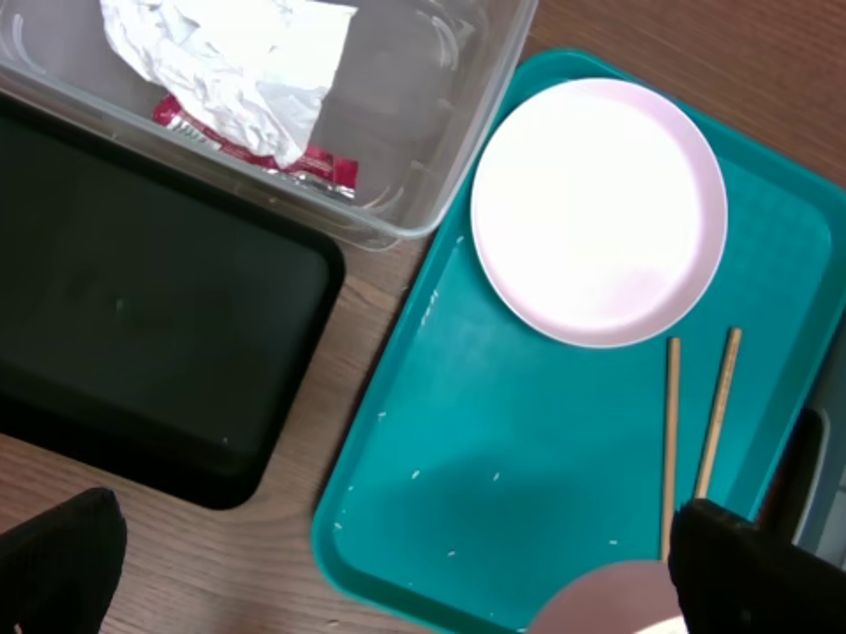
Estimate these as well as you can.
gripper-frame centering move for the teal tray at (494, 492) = right by 68 mm and down by 222 mm
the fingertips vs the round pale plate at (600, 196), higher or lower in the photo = lower
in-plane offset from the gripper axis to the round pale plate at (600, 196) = right by 144 mm and down by 30 mm
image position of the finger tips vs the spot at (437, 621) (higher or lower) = higher
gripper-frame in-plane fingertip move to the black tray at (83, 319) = left by 209 mm and down by 94 mm
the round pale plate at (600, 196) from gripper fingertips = 371 mm
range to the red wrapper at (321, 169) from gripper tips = 289 mm
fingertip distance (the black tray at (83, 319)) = 351 mm
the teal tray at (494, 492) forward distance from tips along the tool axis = 246 mm
